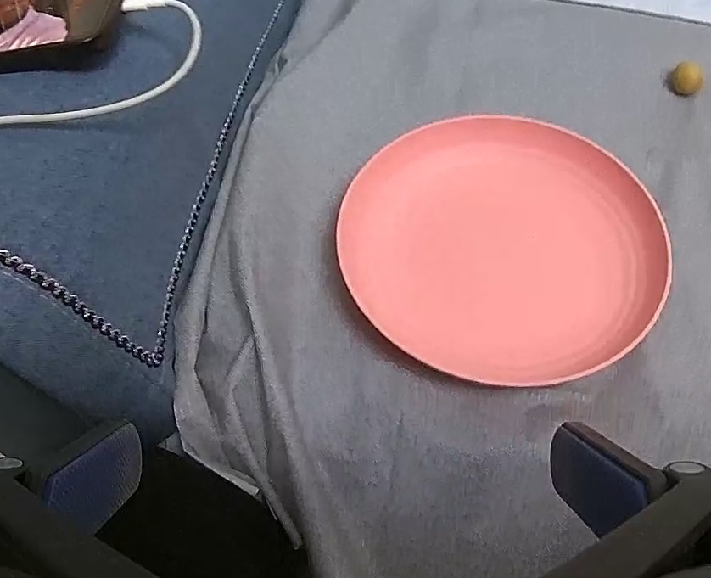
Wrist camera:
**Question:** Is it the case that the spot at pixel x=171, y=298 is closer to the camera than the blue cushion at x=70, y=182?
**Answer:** no

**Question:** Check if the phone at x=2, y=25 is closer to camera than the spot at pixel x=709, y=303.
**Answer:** yes

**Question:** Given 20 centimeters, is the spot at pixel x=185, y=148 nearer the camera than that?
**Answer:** no

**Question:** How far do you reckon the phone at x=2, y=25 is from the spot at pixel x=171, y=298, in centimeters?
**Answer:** roughly 18.1 centimeters

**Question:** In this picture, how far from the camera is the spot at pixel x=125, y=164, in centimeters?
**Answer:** roughly 29.4 centimeters

